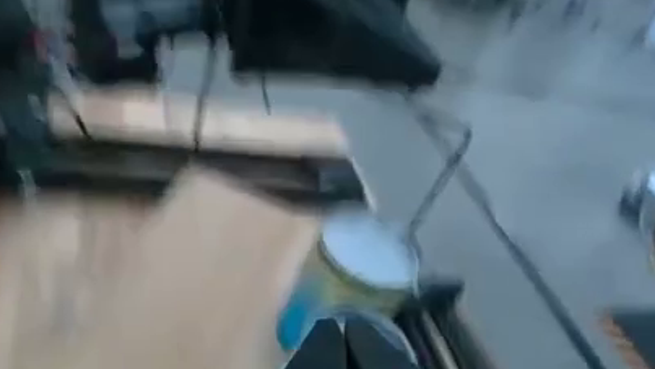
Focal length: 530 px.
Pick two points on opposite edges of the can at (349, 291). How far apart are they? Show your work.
Actual size ≈ 6.4 cm
Edges: (303, 268), (392, 313)
Apparent size = √((392 − 303)² + (313 − 268)²) = 100 px
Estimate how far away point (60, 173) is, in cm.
46.7
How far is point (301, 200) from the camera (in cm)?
53.2
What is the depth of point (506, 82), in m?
3.337
